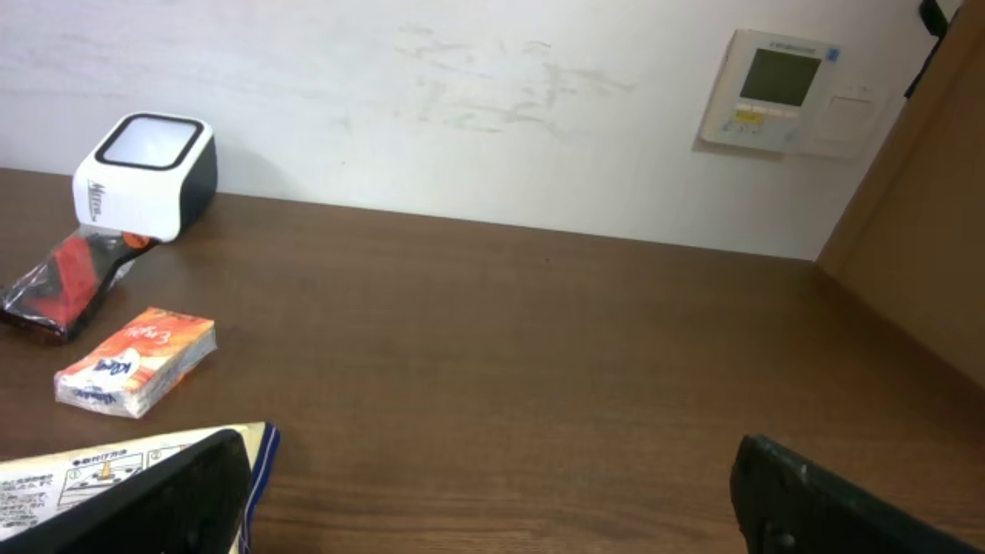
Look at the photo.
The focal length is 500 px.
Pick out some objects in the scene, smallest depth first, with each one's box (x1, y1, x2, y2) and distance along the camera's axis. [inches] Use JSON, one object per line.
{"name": "orange tissue pack", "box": [54, 308, 217, 419], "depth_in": 11.7}
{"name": "red and black package", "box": [0, 226, 157, 343], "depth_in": 13.6}
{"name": "white barcode scanner", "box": [72, 112, 217, 242], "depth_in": 17.6}
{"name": "white wall thermostat", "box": [700, 29, 840, 152], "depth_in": 23.5}

